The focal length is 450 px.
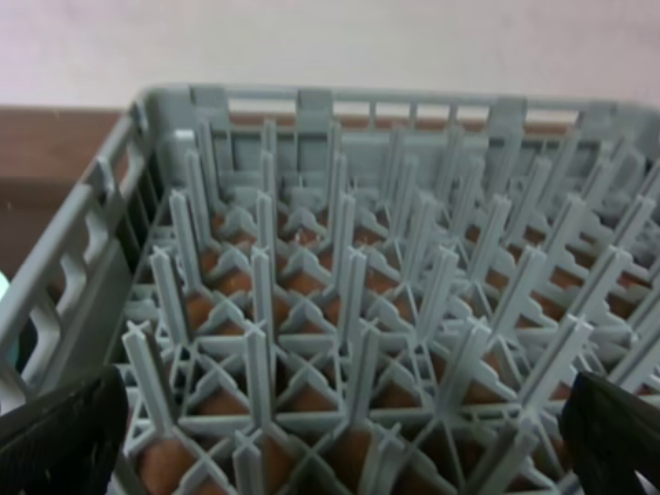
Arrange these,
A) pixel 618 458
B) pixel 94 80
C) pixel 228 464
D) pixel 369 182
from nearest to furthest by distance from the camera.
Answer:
1. pixel 618 458
2. pixel 228 464
3. pixel 369 182
4. pixel 94 80

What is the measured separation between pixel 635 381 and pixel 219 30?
1.726ft

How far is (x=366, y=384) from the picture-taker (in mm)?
238

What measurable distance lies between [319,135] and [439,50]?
24.7 centimetres

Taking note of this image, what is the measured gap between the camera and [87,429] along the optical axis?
0.271ft

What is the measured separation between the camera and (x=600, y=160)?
1.466 ft

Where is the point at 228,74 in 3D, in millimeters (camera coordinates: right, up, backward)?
(-125, 214, -555)

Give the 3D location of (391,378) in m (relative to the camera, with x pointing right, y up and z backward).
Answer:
(0.039, -0.083, -0.282)

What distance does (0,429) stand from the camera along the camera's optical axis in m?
0.07

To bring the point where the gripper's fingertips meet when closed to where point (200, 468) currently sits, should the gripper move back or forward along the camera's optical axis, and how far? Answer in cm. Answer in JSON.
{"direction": "forward", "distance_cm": 13.3}

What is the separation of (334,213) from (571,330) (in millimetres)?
206

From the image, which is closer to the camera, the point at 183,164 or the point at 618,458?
the point at 618,458

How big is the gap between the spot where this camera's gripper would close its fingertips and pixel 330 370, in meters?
0.20

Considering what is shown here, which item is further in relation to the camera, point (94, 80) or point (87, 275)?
point (94, 80)

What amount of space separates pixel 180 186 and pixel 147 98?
0.09m

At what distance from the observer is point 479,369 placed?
28.3cm

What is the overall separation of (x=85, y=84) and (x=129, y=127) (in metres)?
0.29

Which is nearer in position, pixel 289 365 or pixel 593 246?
pixel 289 365

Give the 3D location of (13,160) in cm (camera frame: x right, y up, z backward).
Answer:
(-32.6, 9.0, -46.3)

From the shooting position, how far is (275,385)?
27.8cm

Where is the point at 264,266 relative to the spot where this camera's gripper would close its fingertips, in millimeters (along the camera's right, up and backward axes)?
(-38, 24, -150)

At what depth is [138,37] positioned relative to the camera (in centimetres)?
52.0

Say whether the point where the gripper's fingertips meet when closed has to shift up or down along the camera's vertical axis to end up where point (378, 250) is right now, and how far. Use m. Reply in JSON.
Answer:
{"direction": "up", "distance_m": 0.032}

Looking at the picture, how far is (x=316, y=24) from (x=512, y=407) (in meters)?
0.46

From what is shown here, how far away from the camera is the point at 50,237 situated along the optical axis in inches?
9.01

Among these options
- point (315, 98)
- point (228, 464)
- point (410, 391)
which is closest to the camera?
point (228, 464)

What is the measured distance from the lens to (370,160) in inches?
17.34
